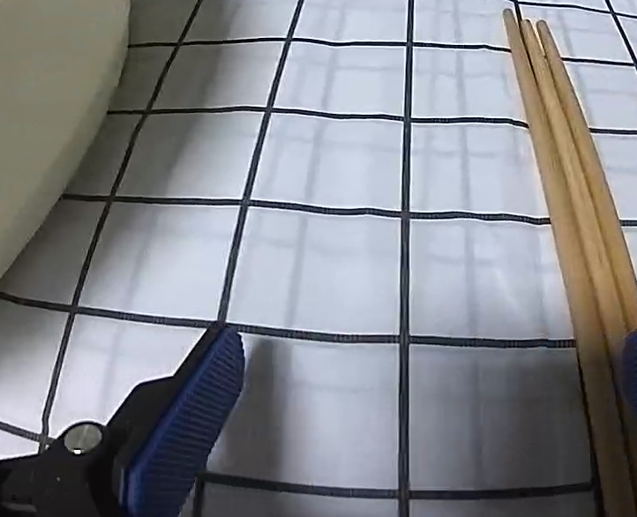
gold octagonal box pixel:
Not in the image
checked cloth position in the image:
(x=346, y=33)
